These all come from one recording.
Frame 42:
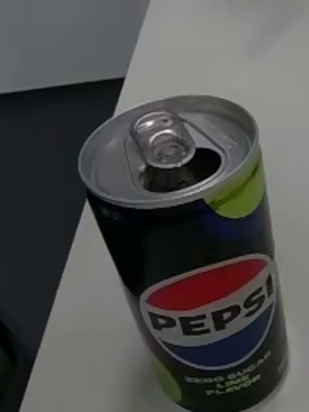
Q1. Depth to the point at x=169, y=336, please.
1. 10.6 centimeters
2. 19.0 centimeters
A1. 2

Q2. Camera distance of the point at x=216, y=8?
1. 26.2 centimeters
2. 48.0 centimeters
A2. 2

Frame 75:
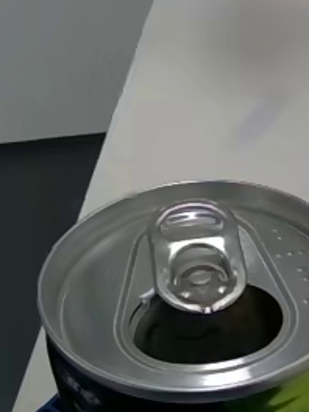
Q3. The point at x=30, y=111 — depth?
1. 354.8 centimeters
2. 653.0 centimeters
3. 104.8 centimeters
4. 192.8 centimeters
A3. 4

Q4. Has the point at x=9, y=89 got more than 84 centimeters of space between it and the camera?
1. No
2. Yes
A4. 2

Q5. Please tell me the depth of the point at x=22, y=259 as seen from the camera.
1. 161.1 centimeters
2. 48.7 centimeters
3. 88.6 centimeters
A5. 1

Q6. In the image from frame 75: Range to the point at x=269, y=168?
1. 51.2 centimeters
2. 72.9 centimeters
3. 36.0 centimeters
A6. 3

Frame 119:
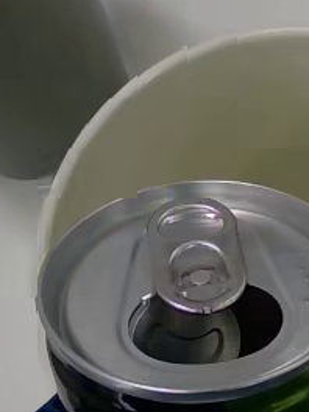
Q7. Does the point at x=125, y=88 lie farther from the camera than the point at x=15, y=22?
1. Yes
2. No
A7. 2

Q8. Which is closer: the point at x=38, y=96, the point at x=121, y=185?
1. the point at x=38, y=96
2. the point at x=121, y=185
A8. 2

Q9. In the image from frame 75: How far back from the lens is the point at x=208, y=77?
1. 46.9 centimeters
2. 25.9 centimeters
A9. 1

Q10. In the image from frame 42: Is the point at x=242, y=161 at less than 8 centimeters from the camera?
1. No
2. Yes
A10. 1

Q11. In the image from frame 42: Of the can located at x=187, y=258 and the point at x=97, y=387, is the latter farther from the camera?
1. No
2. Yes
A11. 2

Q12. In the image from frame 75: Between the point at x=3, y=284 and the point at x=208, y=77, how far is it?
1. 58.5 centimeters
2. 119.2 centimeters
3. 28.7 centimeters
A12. 2

